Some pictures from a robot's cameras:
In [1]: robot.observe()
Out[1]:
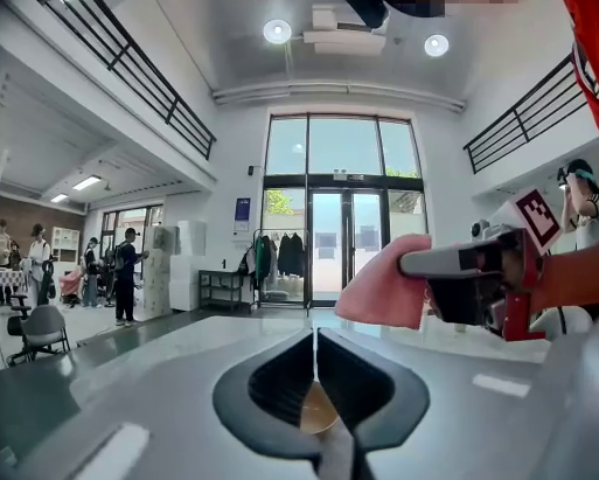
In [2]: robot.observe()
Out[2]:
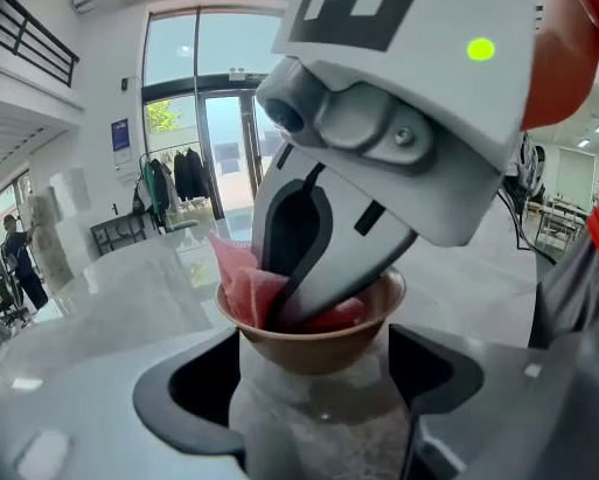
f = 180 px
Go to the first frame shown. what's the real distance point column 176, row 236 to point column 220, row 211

around 3.3 feet

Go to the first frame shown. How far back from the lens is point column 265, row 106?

around 12.3 feet

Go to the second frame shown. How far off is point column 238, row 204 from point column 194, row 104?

around 6.4 feet

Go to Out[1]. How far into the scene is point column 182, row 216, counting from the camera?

around 11.9 feet

